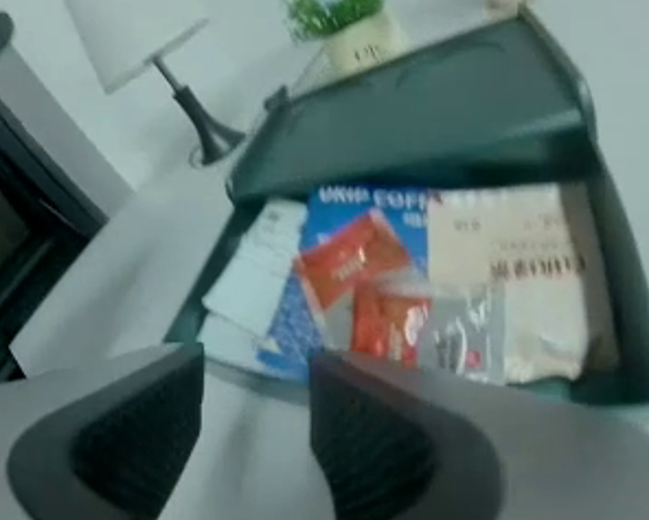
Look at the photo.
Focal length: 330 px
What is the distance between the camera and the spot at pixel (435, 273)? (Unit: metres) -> 0.167 metres
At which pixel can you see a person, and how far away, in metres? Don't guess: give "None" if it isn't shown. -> None
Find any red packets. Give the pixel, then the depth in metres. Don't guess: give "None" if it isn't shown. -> (356, 268), 0.181 metres
